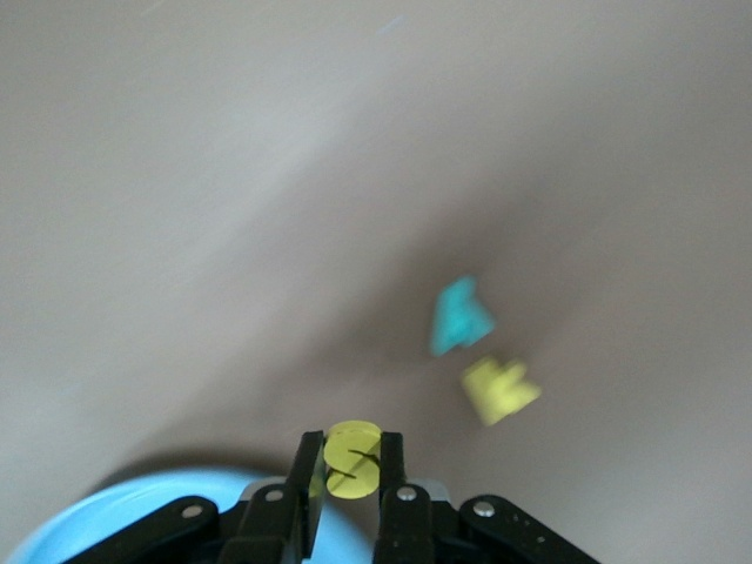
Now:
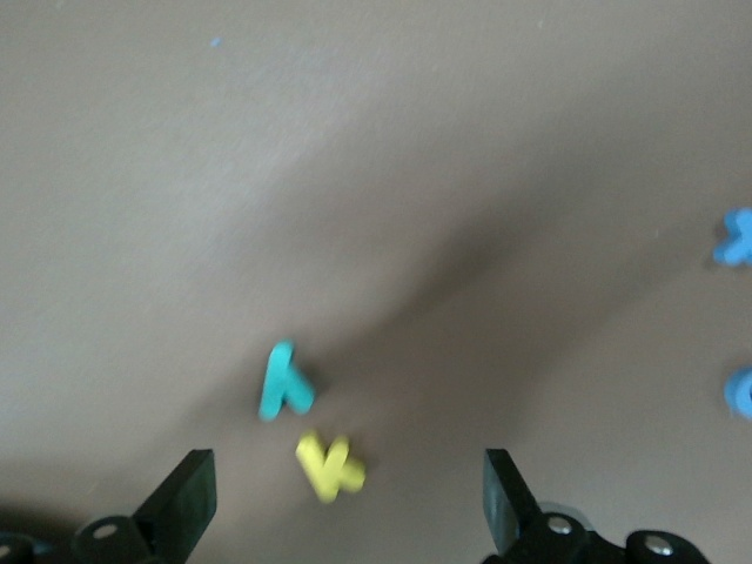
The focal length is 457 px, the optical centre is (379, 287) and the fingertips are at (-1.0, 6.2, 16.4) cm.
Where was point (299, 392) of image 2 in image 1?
[475, 325]
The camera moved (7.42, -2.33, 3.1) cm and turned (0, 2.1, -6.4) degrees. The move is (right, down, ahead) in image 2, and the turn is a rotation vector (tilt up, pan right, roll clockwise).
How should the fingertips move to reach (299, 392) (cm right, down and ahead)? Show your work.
Match in image 1: (475, 325)
Lens distortion: small
With the camera's turn undone = (475, 325) rotated by (0, -2.1, 6.4) degrees = (453, 334)
Disparity in x = 453 - 299 = 154 px
Pixels from centre = 453 - 379 = 74 px
Depth = (focal length * move right - pixels from centre * move ahead) / disparity = (457 * 7.42 - 74 * 3.1) / 154 = (3390.94 - 229.4) / 154 = 3161.54 / 154 = 20.5 cm
Right of the camera = (x - centre x) * depth / focal length = (299 - 379) * 20.5 / 457 = -3.6 cm
Down from the camera = (y - centre y) * depth / focal length = (392 - 287) * 20.5 / 457 = 4.7 cm
From the fingertips = (right, down, depth) - fingertips = (-3.6, 4.7, 20.5) - (-1.0, 6.2, 16.4) = (-2.6, -1.5, 4.1) cm
Would closing now pinch that exact spot? no
